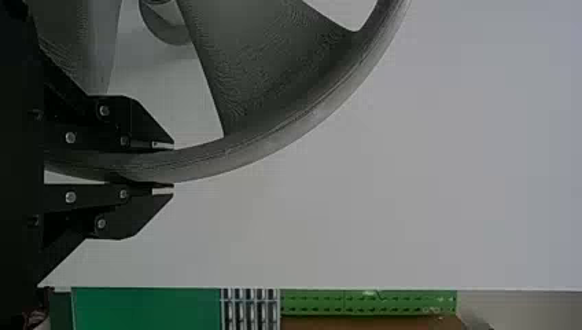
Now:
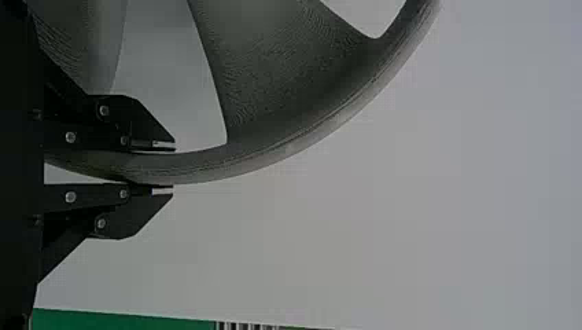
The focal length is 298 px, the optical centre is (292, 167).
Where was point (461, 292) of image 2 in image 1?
[397, 260]
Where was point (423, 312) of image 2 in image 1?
[369, 278]
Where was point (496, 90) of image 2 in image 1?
[410, 106]
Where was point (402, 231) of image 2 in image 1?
[348, 217]
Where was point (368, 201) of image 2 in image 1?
[320, 196]
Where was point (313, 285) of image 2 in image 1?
[284, 263]
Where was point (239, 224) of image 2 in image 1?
[223, 220]
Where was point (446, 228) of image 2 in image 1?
[381, 213]
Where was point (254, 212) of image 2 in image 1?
[234, 210]
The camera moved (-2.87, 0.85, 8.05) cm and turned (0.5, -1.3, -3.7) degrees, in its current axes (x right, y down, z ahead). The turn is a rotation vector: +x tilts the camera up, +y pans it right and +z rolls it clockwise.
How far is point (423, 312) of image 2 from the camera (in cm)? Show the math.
Same point in image 1: (369, 278)
Lens distortion: small
Without the rotation = (369, 278) rotated by (-0.5, 1.3, 3.7) degrees = (369, 287)
Shift in x = 369 - 423 = -54 px
Pixels from centre = 369 - 292 = 77 px
Depth = (focal length · move right - pixels from centre · move ahead) / shift = (298 · (-2.87) - 77 · 8.05) / (-54) = (-855.26 - 619.85) / (-54) = -1475.11 / (-54) = 27.3 cm
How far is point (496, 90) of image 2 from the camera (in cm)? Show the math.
Same point in image 1: (410, 106)
Lens distortion: small
Without the rotation = (410, 106) rotated by (-0.5, 1.3, 3.7) degrees = (421, 116)
Shift in x = 421 - 496 = -75 px
Pixels from centre = 421 - 292 = 129 px
Depth = (focal length · move right - pixels from centre · move ahead) / shift = (298 · (-2.87) - 129 · 8.05) / (-75) = (-855.26 - 1038.45) / (-75) = -1893.71 / (-75) = 25.2 cm
